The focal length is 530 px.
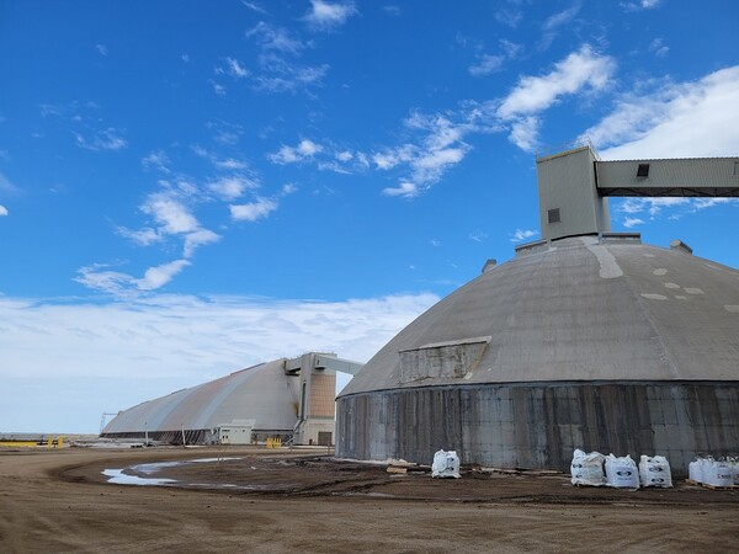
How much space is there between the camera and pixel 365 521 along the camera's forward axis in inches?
473

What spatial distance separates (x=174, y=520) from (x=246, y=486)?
846cm

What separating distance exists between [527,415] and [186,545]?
19182 mm

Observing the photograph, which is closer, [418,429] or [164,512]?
[164,512]

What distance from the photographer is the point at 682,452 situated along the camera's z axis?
2256 cm

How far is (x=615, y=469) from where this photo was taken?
64.2 feet

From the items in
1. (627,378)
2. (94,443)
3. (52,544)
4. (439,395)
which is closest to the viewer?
(52,544)

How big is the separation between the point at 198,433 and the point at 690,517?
76.4m

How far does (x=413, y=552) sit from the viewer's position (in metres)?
9.11

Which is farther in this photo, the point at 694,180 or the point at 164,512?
the point at 694,180

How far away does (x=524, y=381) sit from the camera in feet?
84.2

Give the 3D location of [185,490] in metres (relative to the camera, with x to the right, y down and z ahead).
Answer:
(-6.53, 7.58, 18.94)

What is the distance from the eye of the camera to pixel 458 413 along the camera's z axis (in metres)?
27.5

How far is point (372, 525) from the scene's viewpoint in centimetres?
1155

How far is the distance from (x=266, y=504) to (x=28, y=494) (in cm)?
827

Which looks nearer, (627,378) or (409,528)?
(409,528)

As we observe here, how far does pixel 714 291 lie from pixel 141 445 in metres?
69.6

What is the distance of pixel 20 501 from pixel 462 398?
63.0 ft

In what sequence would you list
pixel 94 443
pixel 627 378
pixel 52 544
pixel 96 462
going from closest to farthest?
pixel 52 544, pixel 627 378, pixel 96 462, pixel 94 443

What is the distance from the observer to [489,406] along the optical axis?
26469mm

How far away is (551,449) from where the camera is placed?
24453mm

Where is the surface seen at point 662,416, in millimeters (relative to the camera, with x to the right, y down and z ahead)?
(12638, 6039, 23062)

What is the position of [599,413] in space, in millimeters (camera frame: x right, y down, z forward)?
(10307, 6107, 23953)
